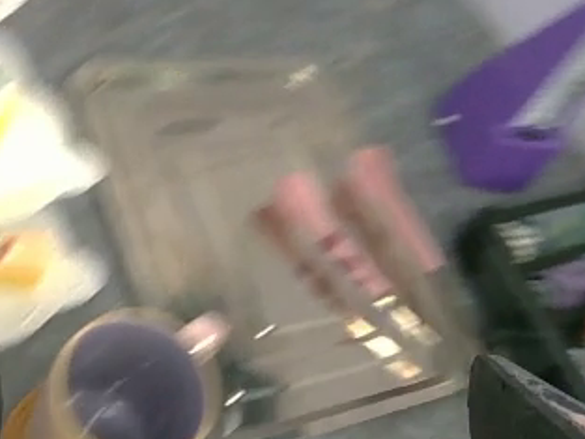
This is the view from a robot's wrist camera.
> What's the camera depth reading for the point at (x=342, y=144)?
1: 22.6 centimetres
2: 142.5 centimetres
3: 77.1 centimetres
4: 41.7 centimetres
3
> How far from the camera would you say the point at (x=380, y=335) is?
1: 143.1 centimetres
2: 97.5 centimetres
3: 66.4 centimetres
3
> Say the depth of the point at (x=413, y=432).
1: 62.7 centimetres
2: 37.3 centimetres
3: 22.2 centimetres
1
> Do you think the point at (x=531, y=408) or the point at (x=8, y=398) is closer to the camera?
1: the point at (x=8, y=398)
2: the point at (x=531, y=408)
2
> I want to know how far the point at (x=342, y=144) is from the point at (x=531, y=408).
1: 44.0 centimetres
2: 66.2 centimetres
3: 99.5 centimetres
2
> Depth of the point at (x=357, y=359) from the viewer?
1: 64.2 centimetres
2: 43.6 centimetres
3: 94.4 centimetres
1
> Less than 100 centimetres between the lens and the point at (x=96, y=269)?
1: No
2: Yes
2
